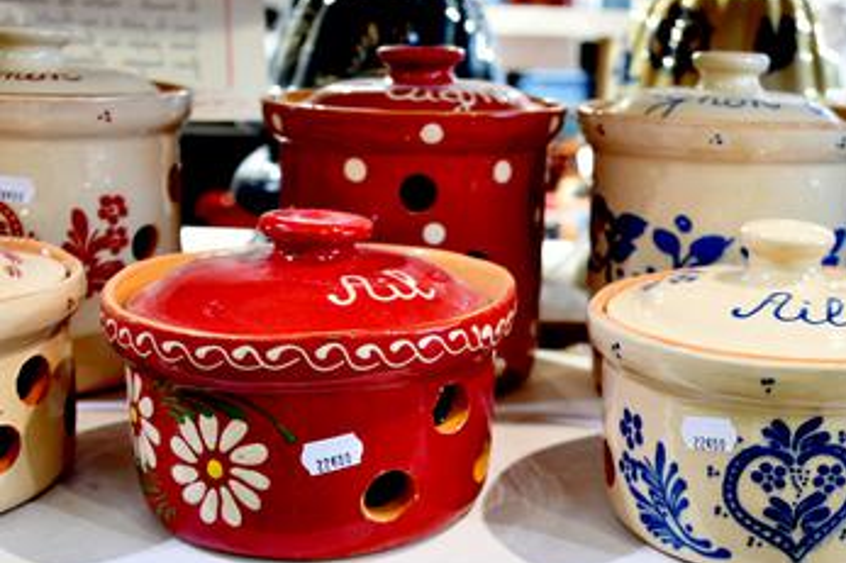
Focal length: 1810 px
The longest measurement of the red pot lid near [308, 283] is around 14 cm.
